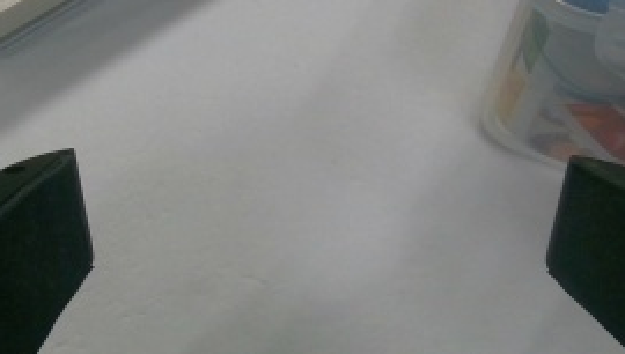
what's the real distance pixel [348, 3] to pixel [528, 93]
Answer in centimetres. 9.0 cm.
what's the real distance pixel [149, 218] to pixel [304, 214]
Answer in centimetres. 4.8 cm.
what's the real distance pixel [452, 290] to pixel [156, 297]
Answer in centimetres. 8.3 cm.
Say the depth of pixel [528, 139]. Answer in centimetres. 16.5 cm.
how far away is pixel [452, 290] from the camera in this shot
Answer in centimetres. 14.1 cm.
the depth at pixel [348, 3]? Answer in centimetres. 21.0 cm.
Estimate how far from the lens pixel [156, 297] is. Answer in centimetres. 14.0 cm.
